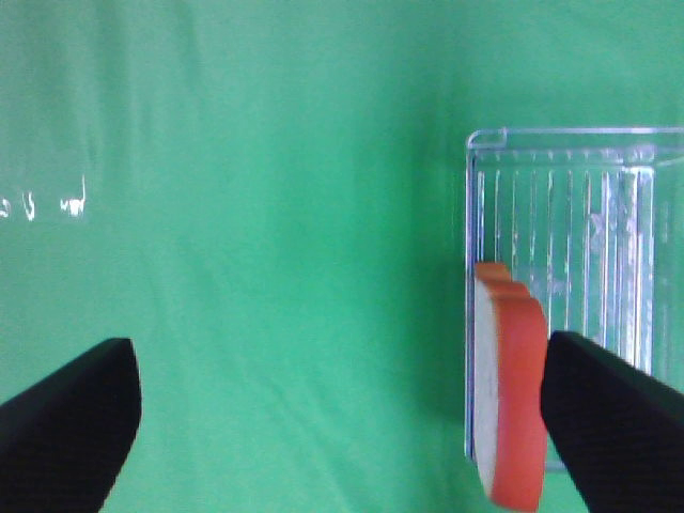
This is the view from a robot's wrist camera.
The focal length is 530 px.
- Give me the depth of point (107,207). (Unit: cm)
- 35.1cm
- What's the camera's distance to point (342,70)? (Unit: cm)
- 34.4cm
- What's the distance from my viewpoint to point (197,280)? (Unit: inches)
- 13.8in
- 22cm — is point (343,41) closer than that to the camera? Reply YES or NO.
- NO
